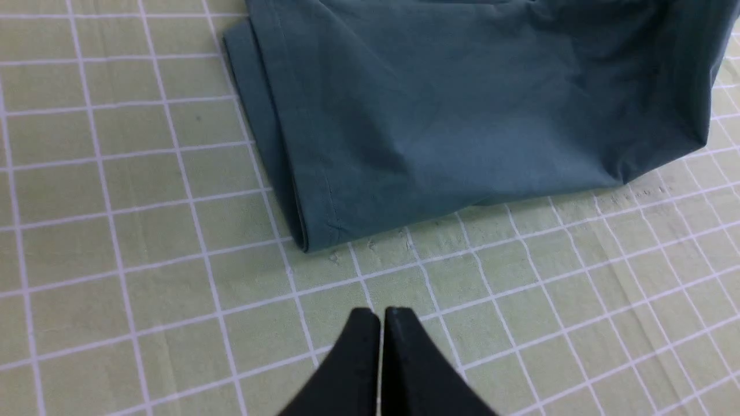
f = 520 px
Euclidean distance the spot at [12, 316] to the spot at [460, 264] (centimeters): 28
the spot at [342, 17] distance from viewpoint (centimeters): 42
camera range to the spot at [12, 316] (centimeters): 27
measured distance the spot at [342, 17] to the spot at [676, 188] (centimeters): 39
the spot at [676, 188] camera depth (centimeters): 55
